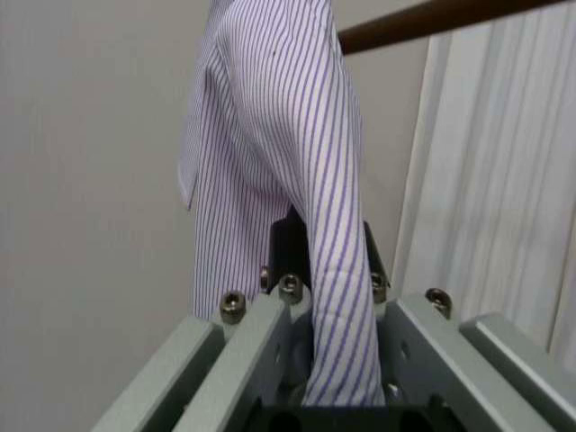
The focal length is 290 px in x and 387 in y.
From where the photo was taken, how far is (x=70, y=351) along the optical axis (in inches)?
20.11

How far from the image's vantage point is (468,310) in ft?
1.873

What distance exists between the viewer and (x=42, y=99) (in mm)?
455

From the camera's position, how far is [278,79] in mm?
114

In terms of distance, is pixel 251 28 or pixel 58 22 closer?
pixel 251 28

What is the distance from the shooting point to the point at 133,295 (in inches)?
21.20

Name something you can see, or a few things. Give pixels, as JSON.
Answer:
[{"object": "shirt", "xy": [310, 135]}]

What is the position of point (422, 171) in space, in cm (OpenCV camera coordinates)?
(31.1, -7.9, 66.6)

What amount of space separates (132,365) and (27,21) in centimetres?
45.7

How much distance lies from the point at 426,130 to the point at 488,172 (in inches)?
6.12

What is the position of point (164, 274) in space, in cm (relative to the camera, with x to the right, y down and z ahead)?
(-23.2, 8.1, 55.5)

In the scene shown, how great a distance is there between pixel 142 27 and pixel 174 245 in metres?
0.288

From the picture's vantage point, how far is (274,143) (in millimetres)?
119

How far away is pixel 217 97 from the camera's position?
0.151m

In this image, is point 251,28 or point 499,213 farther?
point 499,213

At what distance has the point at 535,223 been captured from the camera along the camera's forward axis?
0.491 m

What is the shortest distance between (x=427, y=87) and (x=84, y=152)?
2.274 ft
